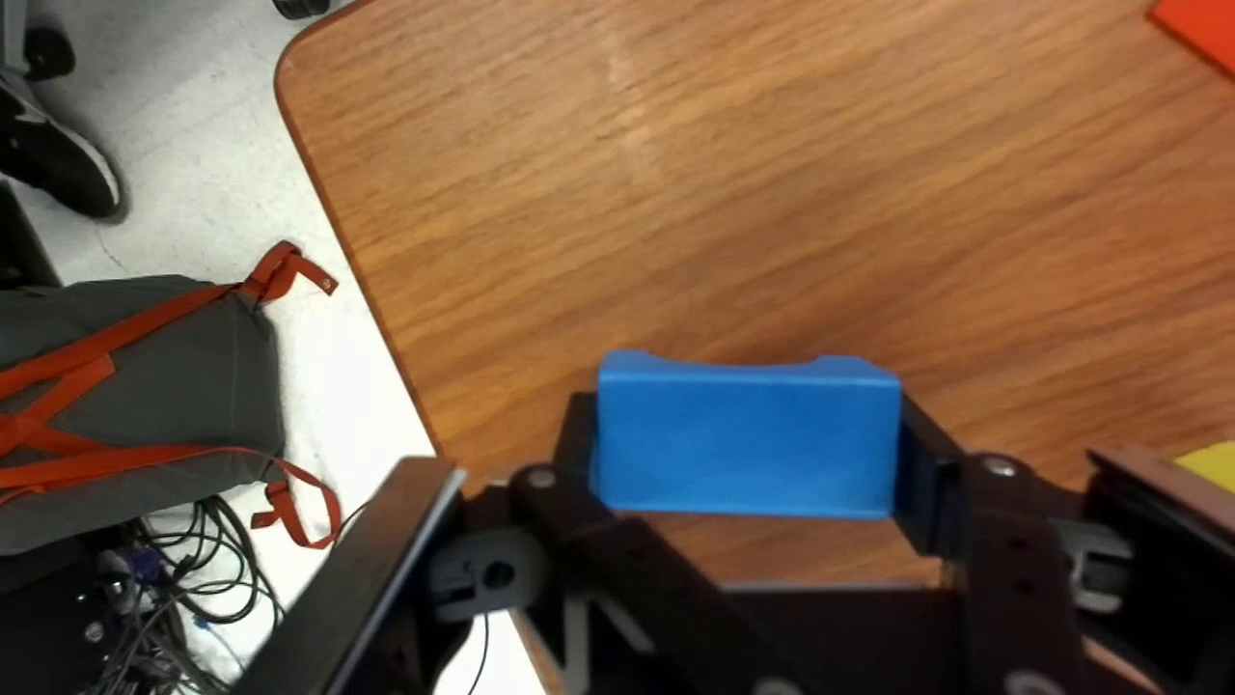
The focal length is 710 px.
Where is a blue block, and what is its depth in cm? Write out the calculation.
Position in the image: (749, 438)
Opposite edges: (596, 430), (898, 439)
Apparent size = √((898 - 596)² + (439 - 430)²) = 302 px
Real size ≈ 6.2 cm
Distance from the camera = focal length × real size / apparent size = 710 × 6.2 / 302 = 14.6 cm
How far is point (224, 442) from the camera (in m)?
0.92
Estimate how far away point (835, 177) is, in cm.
17.1
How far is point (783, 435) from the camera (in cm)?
14.6
